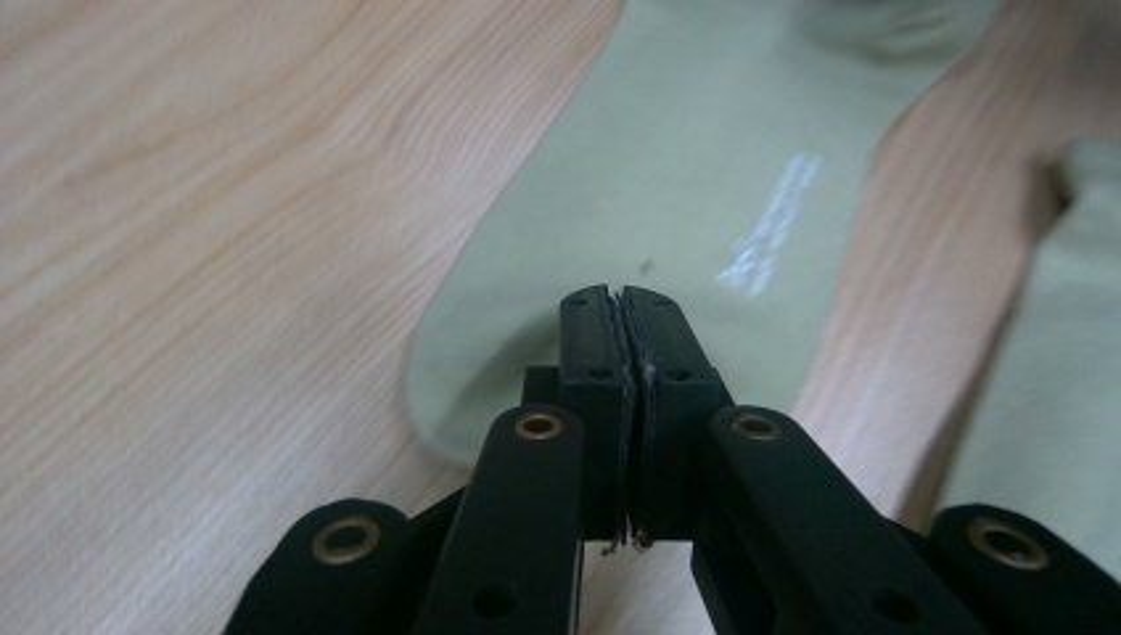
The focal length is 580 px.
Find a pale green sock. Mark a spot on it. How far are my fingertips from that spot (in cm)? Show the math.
Where the fingertips would meet: at (609, 356), depth: about 11.4 cm
Pale green sock: at (683, 191), depth: about 14.2 cm
Ahead = object depth - fingertip depth = 14.2 - 11.4 = 2.8 cm
Right of the fingertips: about 2.1 cm
Down from the fingertips: about -3.9 cm
Distance = sqrt(ahead^2 + right^2 + down^2) = sqrt(2.8^2 + 2.1^2 + (-3.9)^2) = 5.2 cm
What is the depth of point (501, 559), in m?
0.05
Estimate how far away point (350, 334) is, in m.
0.12
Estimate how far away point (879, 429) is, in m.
0.12
